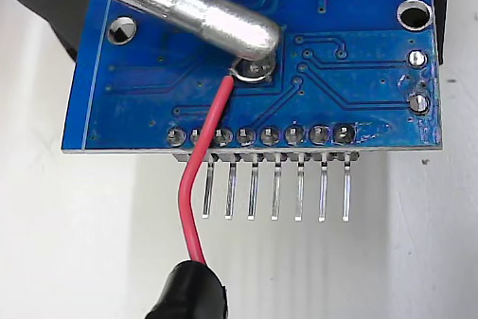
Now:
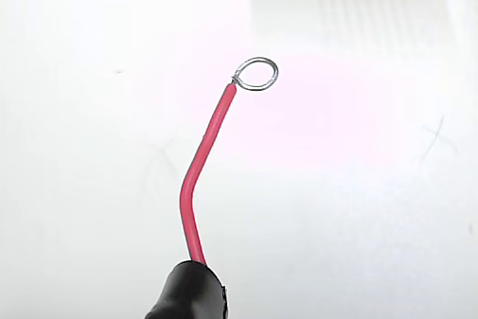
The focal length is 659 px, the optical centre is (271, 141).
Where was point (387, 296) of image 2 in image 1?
out of view
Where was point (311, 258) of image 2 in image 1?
out of view
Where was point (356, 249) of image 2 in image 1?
out of view
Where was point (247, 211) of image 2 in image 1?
out of view
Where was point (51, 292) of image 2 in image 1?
out of view
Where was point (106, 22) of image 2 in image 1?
out of view
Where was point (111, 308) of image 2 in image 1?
out of view
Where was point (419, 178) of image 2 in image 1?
out of view
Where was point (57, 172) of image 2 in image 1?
out of view
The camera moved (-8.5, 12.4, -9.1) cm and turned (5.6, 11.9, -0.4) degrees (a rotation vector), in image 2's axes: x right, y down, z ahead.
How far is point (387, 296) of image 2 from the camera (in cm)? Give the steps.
In image 1: out of view, so can't triangulate
Depth by eye ≈ 22.9 cm
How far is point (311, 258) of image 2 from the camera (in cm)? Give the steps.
In image 1: out of view, so can't triangulate
Depth by eye ≈ 23.6 cm
